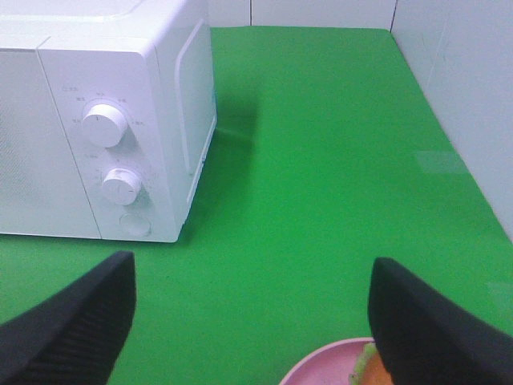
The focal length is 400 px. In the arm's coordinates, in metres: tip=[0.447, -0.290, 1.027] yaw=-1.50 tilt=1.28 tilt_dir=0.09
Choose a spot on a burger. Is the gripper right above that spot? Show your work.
Burger: pixel (368, 371)
Where the gripper would land: below the image
Offset right in the image: about 0.076 m
Offset up in the image: about 0.073 m
Image right, in the arm's axes = (cos(yaw), sin(yaw)) = (cos(-1.50), sin(-1.50)) = (0.071, -0.997)
Image up, in the arm's axes = (-sin(yaw), cos(yaw)) = (0.997, 0.071)
Move = offset right * image right + offset up * image up = 0.076 * (0.071, -0.997) + 0.073 * (0.997, 0.071) = (0.078, -0.071) m
New position = tip + move = (0.447, -0.290) + (0.078, -0.071) = (0.525, -0.361) m
Distance to move = sqrt(0.078^2 + (-0.071)^2) = 0.105 m
Lined up (within 0.02 m)? 0.105 >= 0.02, so no
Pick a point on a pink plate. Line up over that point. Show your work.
Pink plate: pixel (321, 368)
Where the gripper would land: below the image
Offset right in the image: about 0.050 m
Offset up in the image: about 0.105 m
Image right, in the arm's axes = (cos(yaw), sin(yaw)) = (cos(-1.50), sin(-1.50)) = (0.071, -0.997)
Image up, in the arm's axes = (-sin(yaw), cos(yaw)) = (0.997, 0.071)
Move = offset right * image right + offset up * image up = 0.050 * (0.071, -0.997) + 0.105 * (0.997, 0.071) = (0.108, -0.042) m
New position = tip + move = (0.447, -0.290) + (0.108, -0.042) = (0.555, -0.332) m
Distance to move = sqrt(0.108^2 + (-0.042)^2) = 0.116 m
Lined up before the move (within 0.02 m)? 0.116 >= 0.02, so no
